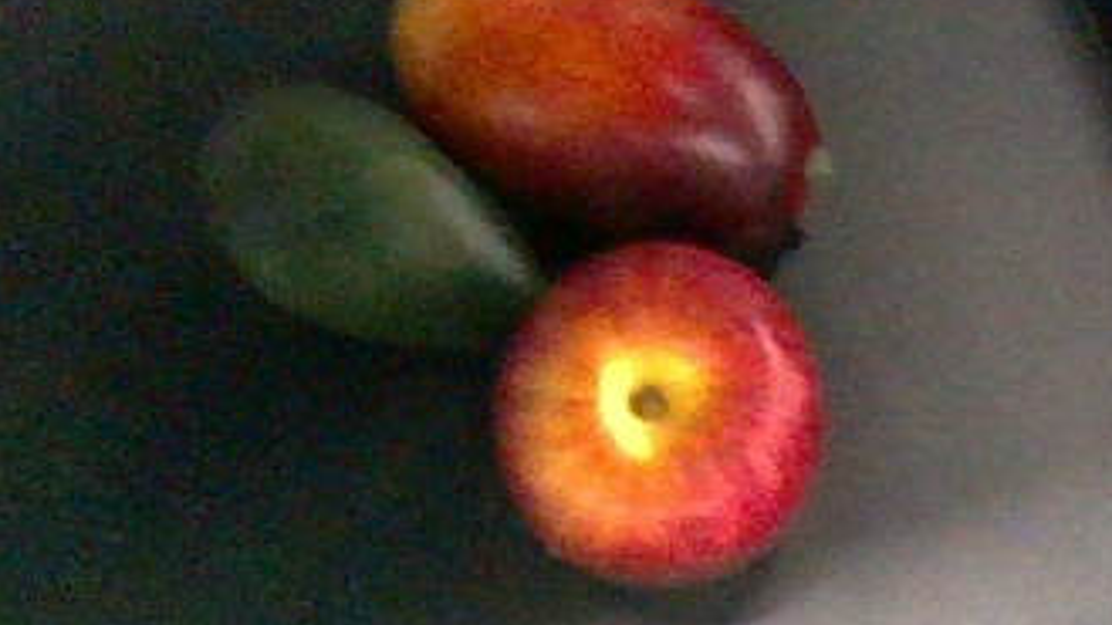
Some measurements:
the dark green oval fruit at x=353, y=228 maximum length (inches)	3.3
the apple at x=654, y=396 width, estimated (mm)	72
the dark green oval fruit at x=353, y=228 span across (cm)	5.3
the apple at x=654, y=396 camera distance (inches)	11.5
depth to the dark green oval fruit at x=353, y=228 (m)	0.321
